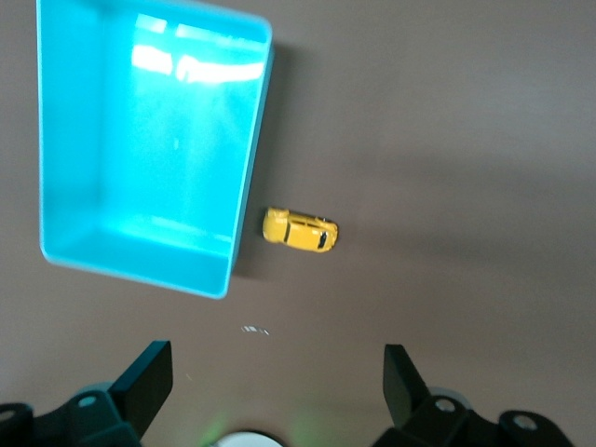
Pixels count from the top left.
**Next, the distance between the surface at x=520, y=277 and the car at x=300, y=232.**
approx. 0.338 metres

**Camera-to-car at x=300, y=232 range?**
approx. 0.500 metres

**Hey, which is nearer the camera, the surface at x=520, y=277 or the surface at x=290, y=56?**
the surface at x=290, y=56

**Camera-to-surface at x=442, y=141 range?**
approx. 0.474 metres

**Let me know the depth of the surface at x=334, y=419.**
approx. 0.650 metres

**How far is the surface at x=444, y=209 from me, looking through this camera?**
approx. 0.506 metres

